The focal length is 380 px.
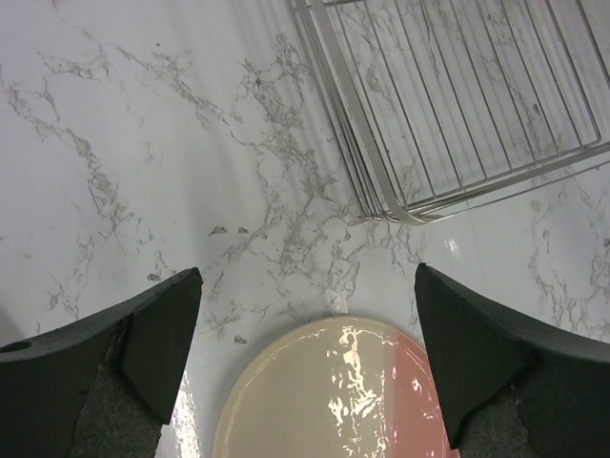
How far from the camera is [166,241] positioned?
0.302m

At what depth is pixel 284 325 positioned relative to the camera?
315 millimetres

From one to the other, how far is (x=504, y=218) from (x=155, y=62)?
1.178ft

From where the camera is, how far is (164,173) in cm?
30.8

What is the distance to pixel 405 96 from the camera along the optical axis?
367mm

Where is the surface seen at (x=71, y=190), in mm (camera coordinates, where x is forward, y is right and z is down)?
(291, -188, -32)

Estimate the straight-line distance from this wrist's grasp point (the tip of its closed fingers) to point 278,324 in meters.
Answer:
0.177

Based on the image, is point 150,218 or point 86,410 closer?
point 86,410

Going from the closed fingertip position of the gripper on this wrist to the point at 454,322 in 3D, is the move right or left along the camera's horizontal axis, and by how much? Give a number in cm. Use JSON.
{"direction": "right", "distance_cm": 4.4}

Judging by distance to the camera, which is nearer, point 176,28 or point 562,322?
point 176,28

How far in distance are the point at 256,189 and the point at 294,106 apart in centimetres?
8.6

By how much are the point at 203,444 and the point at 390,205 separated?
23.3 centimetres

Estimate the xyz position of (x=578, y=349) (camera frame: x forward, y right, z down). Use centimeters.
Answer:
(7.1, 5.1, 2.3)

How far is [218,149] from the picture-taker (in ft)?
1.051

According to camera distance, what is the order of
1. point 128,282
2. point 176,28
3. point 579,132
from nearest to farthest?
point 128,282 < point 176,28 < point 579,132

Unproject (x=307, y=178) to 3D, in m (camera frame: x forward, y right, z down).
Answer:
(0.335, -0.003, -0.046)

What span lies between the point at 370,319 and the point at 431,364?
0.649 ft

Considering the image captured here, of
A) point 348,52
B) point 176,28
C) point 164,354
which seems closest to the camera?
point 164,354

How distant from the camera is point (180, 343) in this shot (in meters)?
0.126

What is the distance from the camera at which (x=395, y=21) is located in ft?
1.232

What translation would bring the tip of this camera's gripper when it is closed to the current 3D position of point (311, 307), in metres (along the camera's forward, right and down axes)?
(0.172, 0.002, 0.048)

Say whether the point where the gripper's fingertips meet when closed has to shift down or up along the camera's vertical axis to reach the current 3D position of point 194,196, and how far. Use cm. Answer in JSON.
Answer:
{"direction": "up", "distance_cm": 4.7}

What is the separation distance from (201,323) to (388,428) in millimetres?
183

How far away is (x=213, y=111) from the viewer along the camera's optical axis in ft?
1.061

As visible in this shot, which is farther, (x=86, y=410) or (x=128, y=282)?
(x=128, y=282)

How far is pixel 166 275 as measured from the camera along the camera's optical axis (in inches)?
11.76

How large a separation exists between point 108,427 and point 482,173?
38.1 cm
